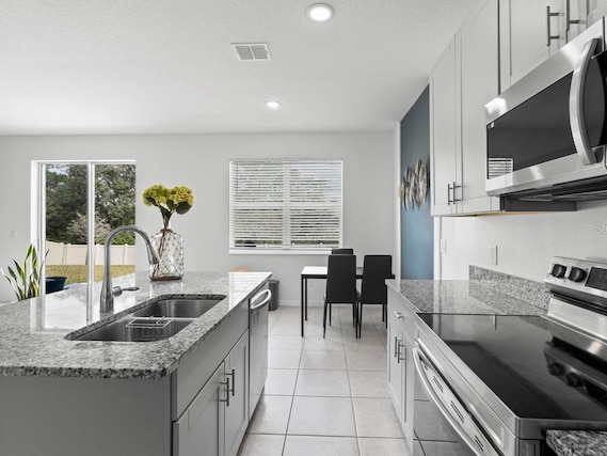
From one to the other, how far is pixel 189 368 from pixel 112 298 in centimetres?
64

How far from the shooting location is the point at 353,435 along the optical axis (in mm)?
2187

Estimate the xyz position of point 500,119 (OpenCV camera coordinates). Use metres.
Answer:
(0.76, -0.42, 1.41)

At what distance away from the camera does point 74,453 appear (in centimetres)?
103

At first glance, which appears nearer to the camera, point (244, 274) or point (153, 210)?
point (244, 274)

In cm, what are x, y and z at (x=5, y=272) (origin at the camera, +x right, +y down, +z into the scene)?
(-455, 69, 590)

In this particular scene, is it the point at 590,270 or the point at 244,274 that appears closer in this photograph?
the point at 590,270

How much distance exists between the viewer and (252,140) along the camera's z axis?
5697mm

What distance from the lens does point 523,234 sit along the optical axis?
6.35ft

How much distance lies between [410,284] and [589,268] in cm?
112

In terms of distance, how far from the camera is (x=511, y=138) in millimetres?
1339

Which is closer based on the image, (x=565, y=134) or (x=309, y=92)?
(x=565, y=134)

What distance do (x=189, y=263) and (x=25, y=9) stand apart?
3.90 meters

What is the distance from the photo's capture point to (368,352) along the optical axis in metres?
3.54

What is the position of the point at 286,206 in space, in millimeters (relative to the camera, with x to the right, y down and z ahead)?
(-254, -323, 5703)

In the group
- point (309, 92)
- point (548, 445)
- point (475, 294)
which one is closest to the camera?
point (548, 445)

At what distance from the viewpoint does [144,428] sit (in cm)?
103

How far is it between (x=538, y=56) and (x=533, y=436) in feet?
3.95

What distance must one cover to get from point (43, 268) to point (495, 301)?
6500 millimetres

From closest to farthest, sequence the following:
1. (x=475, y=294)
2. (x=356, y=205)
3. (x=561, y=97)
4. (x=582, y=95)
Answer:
(x=582, y=95) < (x=561, y=97) < (x=475, y=294) < (x=356, y=205)

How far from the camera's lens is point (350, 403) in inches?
101

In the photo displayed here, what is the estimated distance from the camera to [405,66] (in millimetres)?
3214

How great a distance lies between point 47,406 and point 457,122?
2.16m
